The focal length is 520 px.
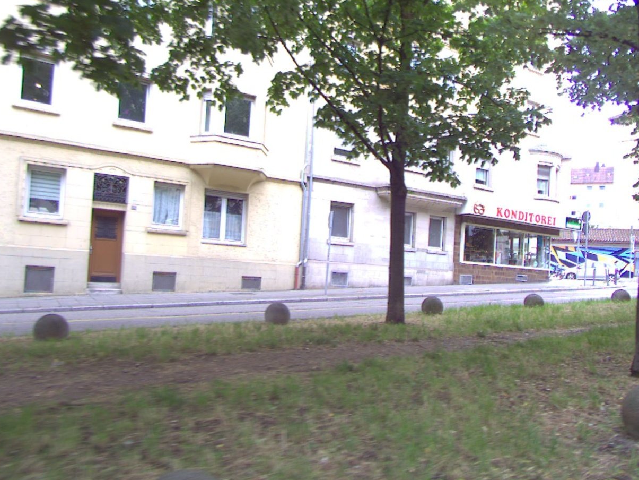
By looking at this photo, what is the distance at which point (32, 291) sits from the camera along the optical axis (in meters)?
15.7

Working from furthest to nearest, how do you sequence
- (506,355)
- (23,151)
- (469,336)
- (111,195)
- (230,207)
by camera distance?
(230,207) → (111,195) → (23,151) → (469,336) → (506,355)

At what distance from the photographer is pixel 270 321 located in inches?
344

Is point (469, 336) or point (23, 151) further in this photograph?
point (23, 151)

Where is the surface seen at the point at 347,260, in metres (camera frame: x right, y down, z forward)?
(1.15, 0.82, 21.74)

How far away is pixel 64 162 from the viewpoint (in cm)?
1618

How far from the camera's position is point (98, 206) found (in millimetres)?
17077

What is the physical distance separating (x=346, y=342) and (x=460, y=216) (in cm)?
1900

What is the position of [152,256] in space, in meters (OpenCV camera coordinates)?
(-5.64, 0.54, 17.52)

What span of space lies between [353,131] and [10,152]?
11448 mm

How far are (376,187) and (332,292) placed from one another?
601 cm

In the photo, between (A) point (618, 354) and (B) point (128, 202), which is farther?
(B) point (128, 202)

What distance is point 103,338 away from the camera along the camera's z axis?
717cm

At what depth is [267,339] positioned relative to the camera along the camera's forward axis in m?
7.35

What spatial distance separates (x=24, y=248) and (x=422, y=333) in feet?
41.9

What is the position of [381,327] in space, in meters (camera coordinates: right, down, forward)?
(0.99, 1.34, 8.35)

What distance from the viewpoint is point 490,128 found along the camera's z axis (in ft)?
30.4

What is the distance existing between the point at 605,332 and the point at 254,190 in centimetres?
1369

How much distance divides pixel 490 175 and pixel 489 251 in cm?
372

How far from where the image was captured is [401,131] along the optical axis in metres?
8.67

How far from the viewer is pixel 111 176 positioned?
56.0 feet

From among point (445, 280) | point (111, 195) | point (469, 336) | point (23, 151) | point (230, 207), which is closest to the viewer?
point (469, 336)

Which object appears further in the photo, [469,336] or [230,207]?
[230,207]
